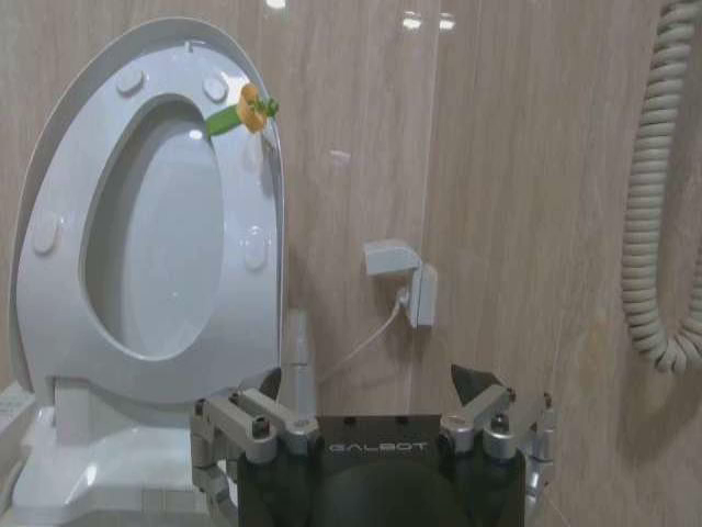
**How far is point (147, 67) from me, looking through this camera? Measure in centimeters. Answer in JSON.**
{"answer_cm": 58.5}

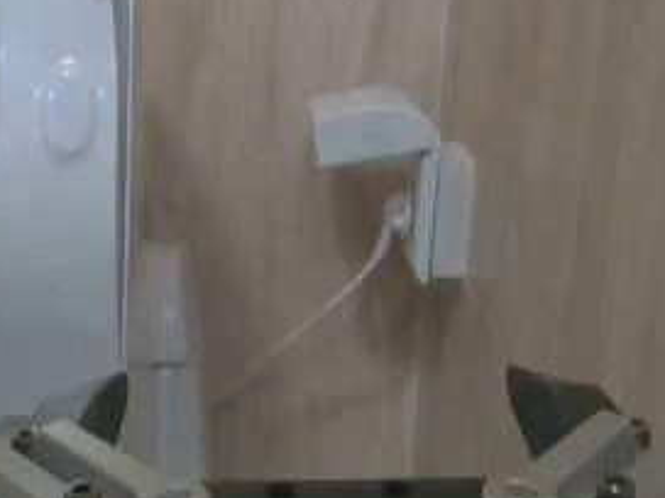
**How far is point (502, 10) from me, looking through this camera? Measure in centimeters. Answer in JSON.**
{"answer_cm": 74.0}

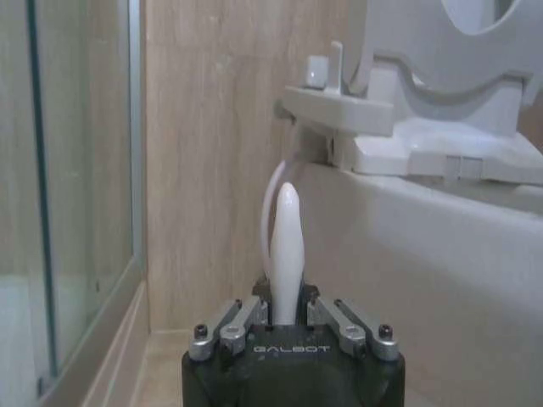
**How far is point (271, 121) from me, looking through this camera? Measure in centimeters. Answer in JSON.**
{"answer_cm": 78.0}

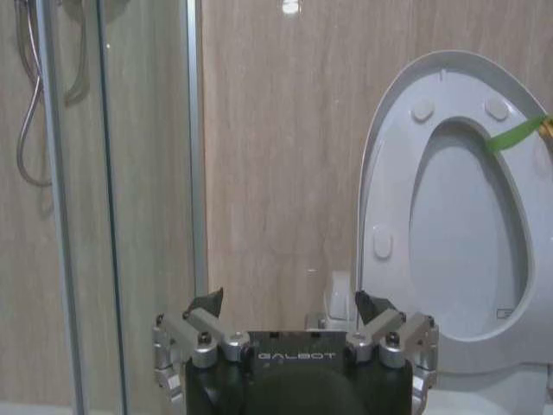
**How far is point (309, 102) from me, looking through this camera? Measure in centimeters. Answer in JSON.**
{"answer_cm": 83.5}

